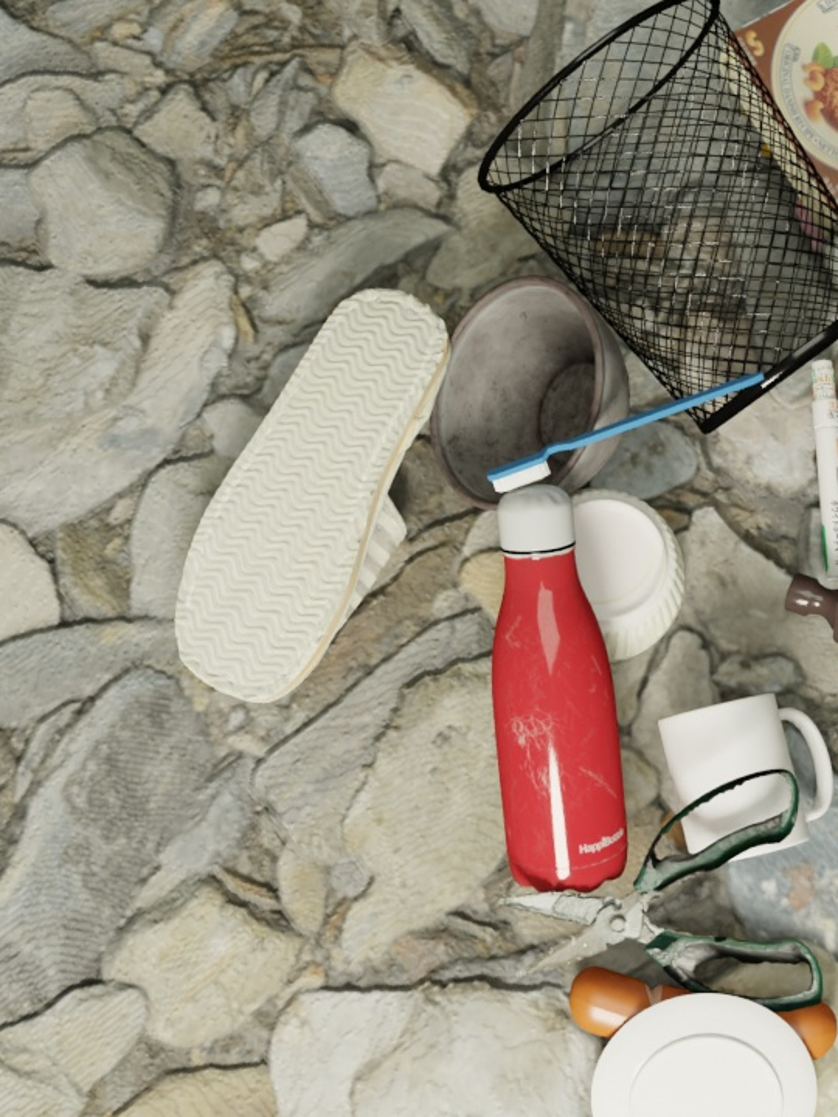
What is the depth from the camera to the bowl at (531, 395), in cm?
88.7
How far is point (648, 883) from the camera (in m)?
0.812
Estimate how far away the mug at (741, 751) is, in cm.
88.1
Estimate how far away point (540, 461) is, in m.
0.803
